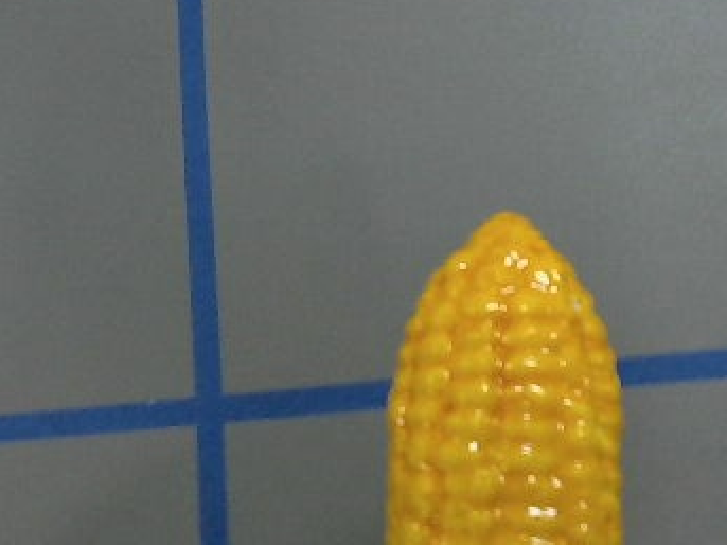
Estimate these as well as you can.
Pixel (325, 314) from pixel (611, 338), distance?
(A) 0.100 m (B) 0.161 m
A
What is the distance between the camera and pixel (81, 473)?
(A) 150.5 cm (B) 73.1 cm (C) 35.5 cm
C
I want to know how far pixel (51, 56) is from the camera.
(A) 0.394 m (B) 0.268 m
A
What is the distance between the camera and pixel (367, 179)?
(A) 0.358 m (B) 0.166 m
A
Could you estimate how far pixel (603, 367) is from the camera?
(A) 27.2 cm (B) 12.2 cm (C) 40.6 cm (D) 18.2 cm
D
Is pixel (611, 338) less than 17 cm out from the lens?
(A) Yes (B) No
B
